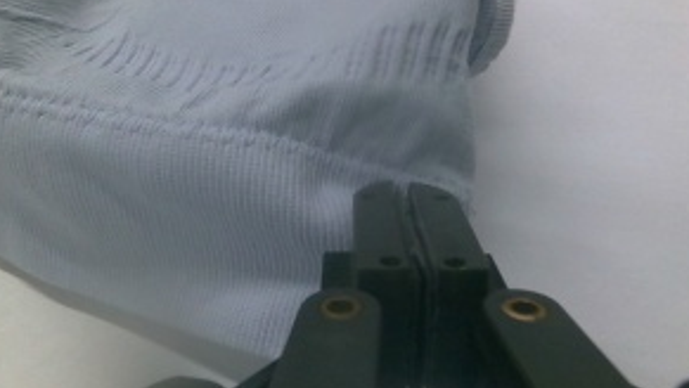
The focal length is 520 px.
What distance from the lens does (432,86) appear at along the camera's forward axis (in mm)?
106

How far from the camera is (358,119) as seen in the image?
0.327 ft

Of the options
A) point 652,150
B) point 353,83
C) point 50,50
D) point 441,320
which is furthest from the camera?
point 652,150

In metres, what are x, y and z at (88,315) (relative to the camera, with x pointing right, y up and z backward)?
(-0.072, -0.034, -0.146)

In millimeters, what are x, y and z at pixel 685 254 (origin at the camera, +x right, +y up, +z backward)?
(97, -17, -143)

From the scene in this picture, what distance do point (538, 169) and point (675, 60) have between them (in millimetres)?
82

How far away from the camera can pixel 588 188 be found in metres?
0.16

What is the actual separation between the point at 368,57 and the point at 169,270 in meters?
0.06

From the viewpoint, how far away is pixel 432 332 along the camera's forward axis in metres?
0.08

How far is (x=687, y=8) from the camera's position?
8.46 inches

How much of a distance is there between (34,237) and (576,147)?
16.4cm

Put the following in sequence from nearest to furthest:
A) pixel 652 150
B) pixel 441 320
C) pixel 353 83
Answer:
1. pixel 441 320
2. pixel 353 83
3. pixel 652 150

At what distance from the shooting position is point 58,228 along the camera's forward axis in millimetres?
122

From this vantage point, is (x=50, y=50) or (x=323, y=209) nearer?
(x=323, y=209)

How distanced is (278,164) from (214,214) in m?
0.02

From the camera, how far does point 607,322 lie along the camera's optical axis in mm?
133

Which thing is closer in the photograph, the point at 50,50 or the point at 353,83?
the point at 353,83

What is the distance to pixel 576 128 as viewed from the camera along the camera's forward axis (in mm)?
177

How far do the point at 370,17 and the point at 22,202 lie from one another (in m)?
0.09

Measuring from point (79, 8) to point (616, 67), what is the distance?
18.9 centimetres

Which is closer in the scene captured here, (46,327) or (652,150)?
(46,327)

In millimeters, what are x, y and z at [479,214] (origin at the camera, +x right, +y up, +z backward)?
(42, -6, -159)

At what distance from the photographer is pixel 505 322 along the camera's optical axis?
65 millimetres
